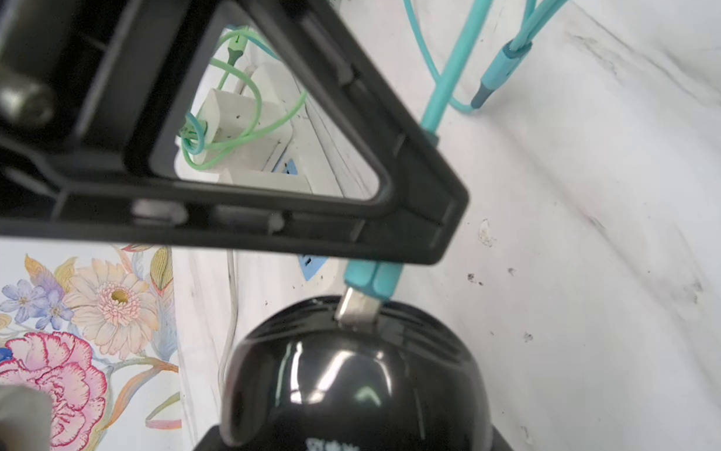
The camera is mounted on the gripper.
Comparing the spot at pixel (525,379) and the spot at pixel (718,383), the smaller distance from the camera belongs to the spot at pixel (718,383).
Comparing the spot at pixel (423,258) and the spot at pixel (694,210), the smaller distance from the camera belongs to the spot at pixel (423,258).
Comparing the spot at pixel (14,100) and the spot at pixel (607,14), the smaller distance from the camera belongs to the spot at pixel (14,100).
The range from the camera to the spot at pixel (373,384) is 6.8cm.
